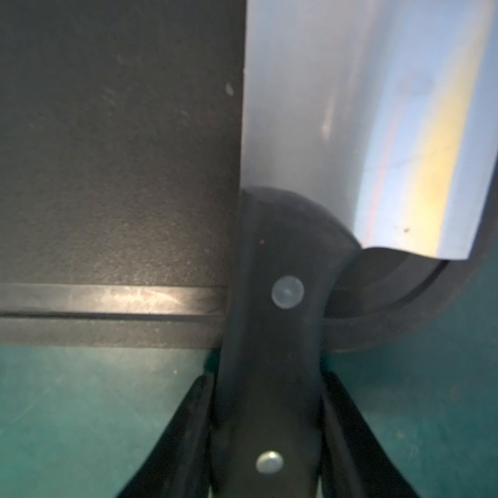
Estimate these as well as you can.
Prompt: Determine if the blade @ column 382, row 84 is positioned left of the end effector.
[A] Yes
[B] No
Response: B

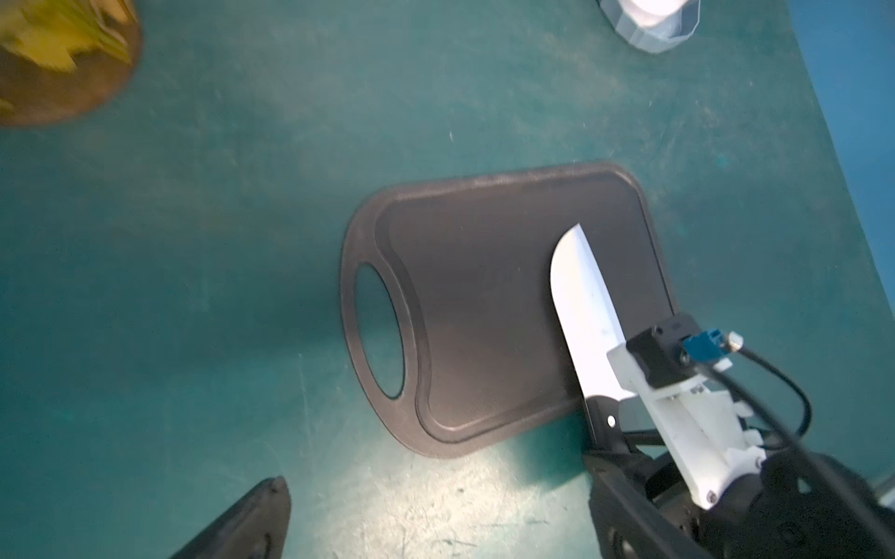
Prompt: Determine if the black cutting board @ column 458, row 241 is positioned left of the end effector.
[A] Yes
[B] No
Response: B

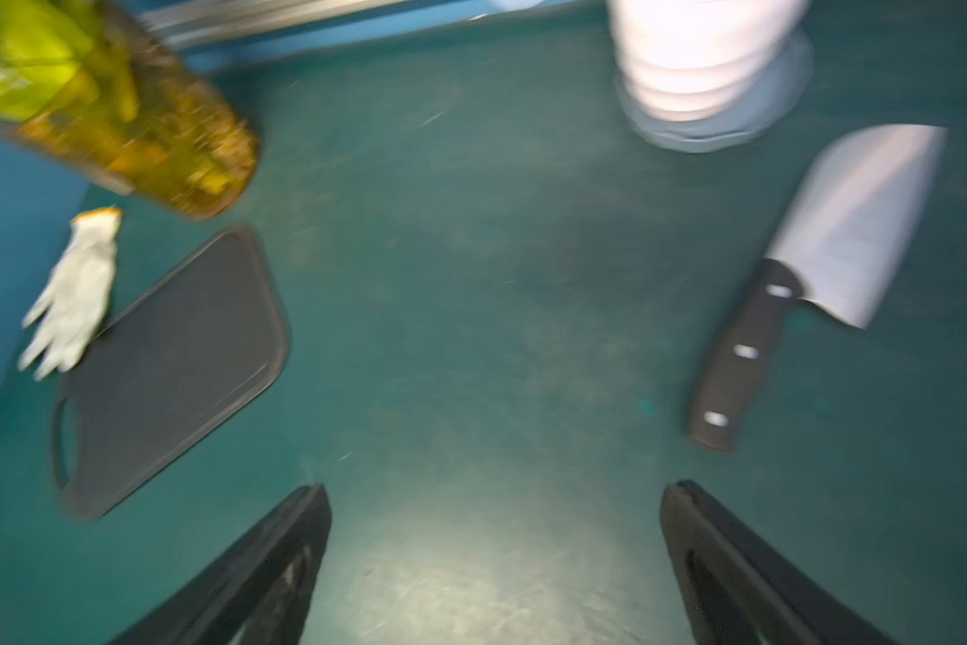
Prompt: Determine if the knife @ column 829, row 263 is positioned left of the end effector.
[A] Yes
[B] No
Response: B

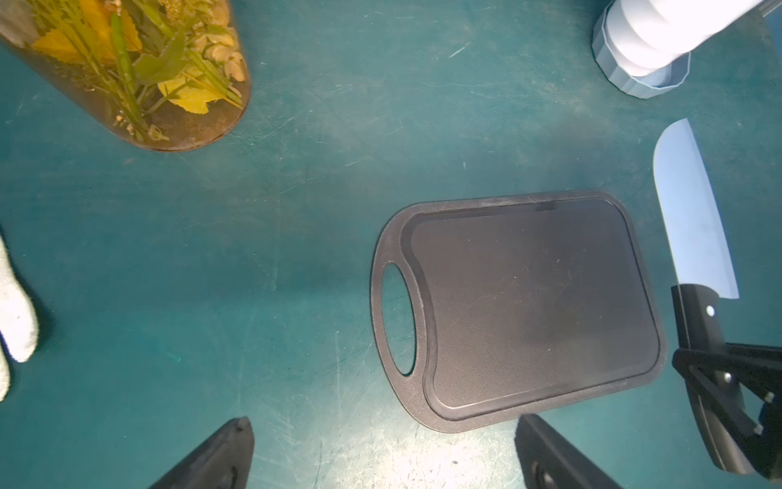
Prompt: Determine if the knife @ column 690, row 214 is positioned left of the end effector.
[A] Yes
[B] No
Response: B

